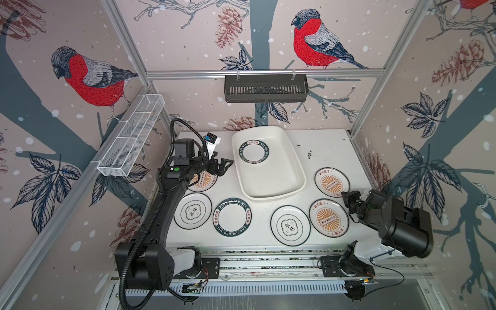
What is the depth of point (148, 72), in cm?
94.2
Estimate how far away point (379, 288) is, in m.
0.703
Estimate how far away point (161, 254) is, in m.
0.403
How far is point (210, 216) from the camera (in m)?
0.878
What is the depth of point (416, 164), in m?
0.764
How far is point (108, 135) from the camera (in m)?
0.723
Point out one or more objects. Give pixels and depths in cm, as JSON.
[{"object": "green ring plate", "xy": [232, 217], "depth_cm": 88.2}, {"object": "white wire mesh shelf", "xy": [119, 161], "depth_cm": 70.9}, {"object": "horizontal aluminium frame bar", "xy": [148, 72], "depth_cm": 94.2}]
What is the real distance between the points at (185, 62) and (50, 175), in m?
0.676
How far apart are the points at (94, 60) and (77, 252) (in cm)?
65.8
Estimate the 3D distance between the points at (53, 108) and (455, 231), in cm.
130.8
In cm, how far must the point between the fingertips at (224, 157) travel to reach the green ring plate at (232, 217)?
30.0
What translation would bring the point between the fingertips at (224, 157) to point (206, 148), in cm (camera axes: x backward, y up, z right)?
13.2, 3.8, -4.5
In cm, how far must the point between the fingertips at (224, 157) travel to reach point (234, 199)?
25.7
